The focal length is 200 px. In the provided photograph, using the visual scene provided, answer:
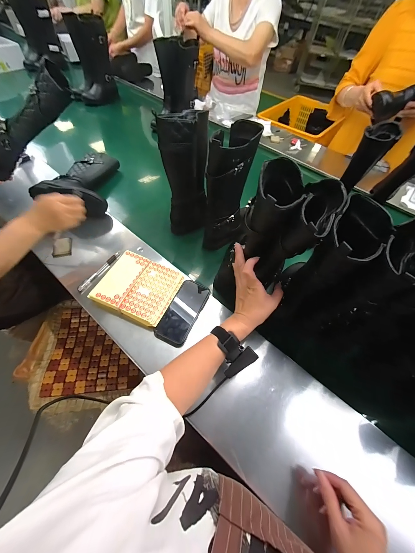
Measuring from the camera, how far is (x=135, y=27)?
1362mm

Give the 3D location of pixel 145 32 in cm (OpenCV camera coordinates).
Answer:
(-41.7, -163.6, 135.4)

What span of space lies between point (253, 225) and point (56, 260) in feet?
1.796

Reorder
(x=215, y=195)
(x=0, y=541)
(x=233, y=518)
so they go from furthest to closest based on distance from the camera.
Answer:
1. (x=215, y=195)
2. (x=233, y=518)
3. (x=0, y=541)

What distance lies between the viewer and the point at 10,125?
547mm

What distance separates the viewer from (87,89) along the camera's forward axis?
1.186 m

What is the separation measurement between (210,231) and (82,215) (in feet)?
1.153

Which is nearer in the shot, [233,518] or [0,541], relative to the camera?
[0,541]

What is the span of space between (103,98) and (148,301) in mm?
1435

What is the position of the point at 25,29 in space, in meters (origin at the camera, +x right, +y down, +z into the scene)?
(-1.244, -1.693, 1.383)

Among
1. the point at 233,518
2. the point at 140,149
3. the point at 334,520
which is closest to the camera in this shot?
the point at 233,518

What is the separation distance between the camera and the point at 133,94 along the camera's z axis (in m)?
1.318

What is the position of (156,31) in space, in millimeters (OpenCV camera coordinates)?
(-279, -1348, 1110)

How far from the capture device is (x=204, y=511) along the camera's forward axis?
0.681 ft

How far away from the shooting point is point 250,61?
0.935 metres

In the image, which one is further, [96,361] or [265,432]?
[265,432]

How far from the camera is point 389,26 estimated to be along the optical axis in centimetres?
75.4

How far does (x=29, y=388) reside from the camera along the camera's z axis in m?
0.608

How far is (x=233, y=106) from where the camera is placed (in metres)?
1.199

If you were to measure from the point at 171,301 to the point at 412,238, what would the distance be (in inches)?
19.47

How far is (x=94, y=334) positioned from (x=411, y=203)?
1.350 metres

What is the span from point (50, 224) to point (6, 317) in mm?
415

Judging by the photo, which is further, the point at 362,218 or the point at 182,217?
the point at 182,217
